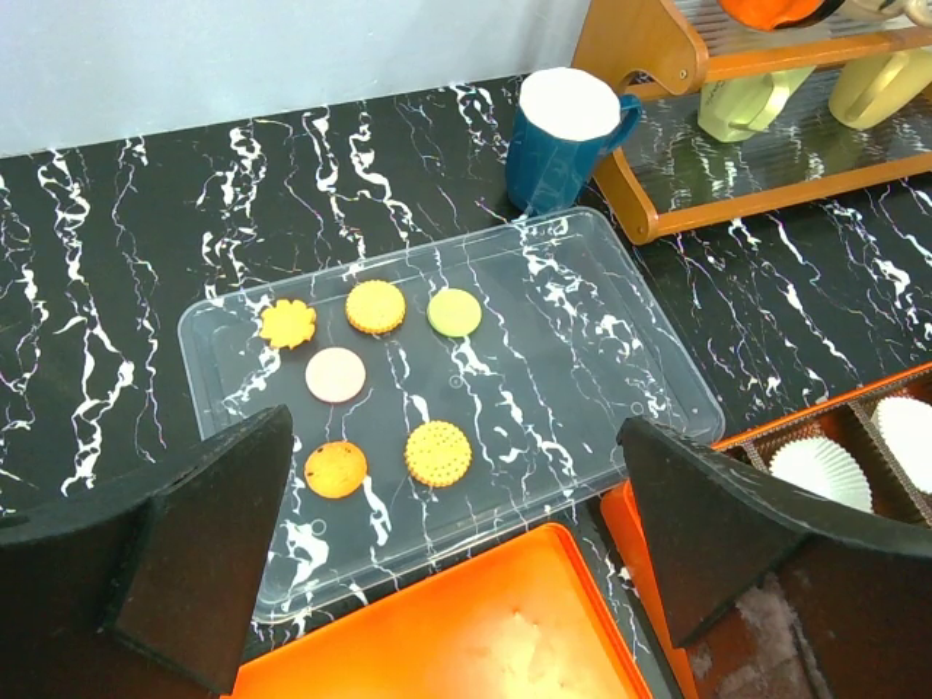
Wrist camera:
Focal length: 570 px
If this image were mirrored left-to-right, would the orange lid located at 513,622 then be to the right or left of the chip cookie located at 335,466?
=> left
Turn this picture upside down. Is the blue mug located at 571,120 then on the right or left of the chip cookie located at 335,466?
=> left
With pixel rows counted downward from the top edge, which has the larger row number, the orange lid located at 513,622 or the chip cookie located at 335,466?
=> the orange lid
